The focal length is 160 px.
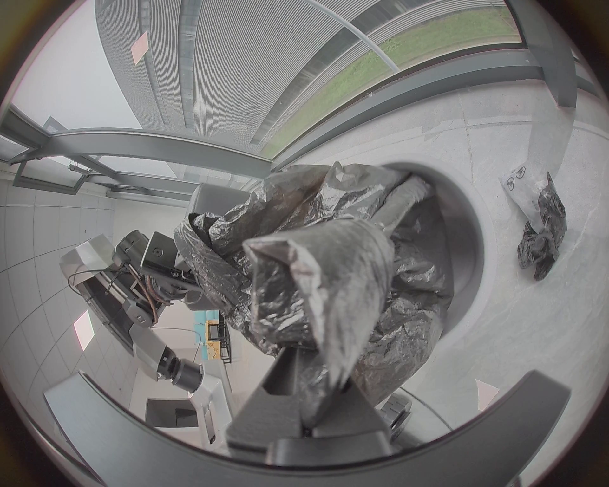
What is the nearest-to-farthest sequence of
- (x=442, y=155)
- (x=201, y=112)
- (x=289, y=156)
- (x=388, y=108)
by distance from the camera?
1. (x=442, y=155)
2. (x=388, y=108)
3. (x=201, y=112)
4. (x=289, y=156)

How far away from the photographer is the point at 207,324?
9.555 feet

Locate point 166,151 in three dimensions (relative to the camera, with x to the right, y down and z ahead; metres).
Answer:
(-0.882, -0.597, 0.771)

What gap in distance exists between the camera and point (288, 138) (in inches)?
31.76

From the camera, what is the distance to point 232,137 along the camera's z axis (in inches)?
32.48

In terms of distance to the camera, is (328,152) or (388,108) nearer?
(388,108)

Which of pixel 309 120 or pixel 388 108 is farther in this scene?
pixel 309 120

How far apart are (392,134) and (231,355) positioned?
14.132ft

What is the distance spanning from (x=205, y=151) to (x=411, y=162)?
120.4 cm

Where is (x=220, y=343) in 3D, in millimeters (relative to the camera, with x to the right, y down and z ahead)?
(-1678, 1997, 2788)

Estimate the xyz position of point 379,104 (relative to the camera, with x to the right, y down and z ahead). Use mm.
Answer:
(224, -415, 369)

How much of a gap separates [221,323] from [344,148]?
12.960ft

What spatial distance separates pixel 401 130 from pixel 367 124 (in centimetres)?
14.8

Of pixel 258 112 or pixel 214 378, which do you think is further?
pixel 258 112

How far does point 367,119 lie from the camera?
1.475 ft

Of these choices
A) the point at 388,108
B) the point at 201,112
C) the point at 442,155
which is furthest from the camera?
the point at 201,112

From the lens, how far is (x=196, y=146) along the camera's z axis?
2.820 ft

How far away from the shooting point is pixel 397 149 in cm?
37.5

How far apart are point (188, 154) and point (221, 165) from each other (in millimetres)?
237

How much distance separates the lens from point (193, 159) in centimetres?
88.3

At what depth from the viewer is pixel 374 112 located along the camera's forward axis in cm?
40.9

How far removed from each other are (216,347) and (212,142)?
3.347 meters

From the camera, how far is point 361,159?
48.8cm
